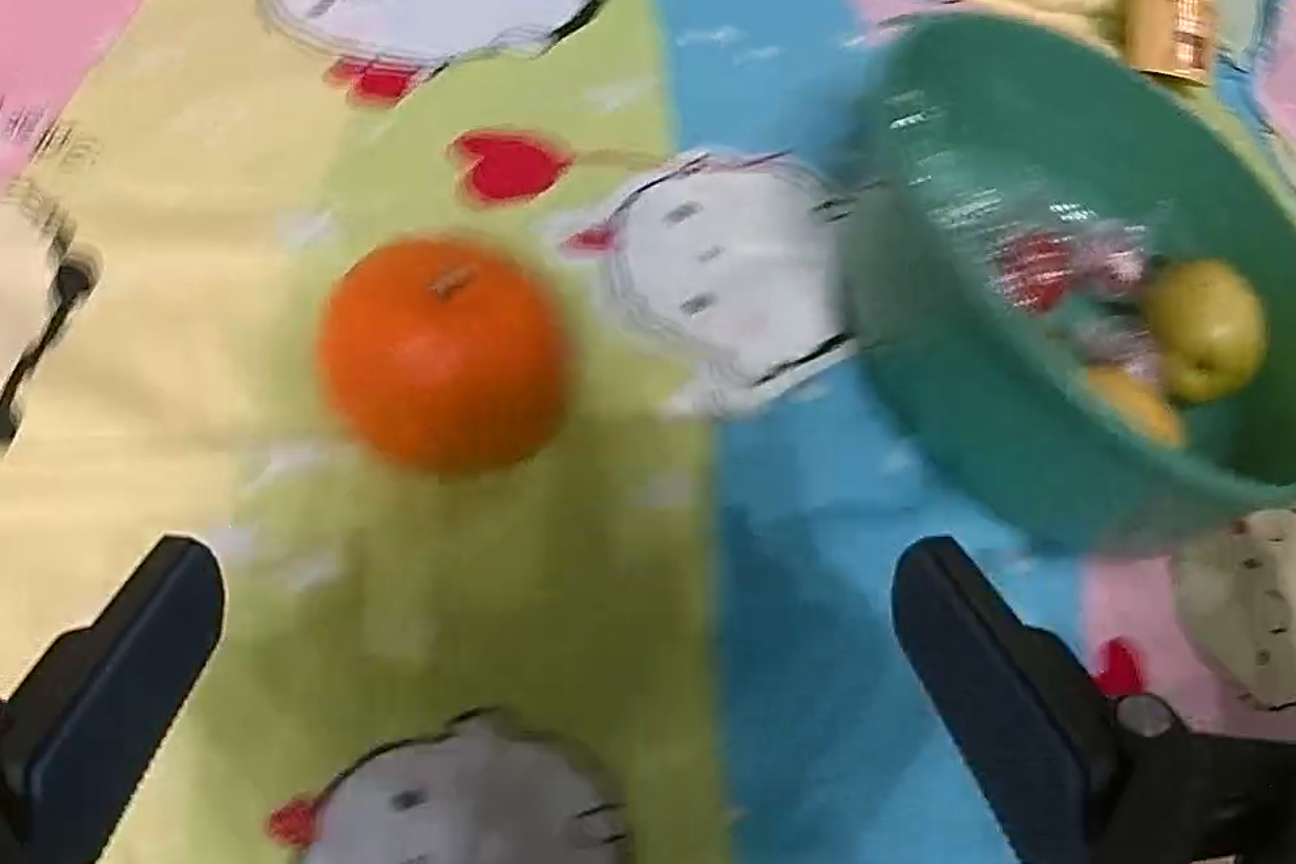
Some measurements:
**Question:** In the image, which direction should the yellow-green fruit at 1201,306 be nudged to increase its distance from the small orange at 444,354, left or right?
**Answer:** right

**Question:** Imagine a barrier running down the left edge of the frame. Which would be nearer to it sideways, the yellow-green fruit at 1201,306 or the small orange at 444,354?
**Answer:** the small orange

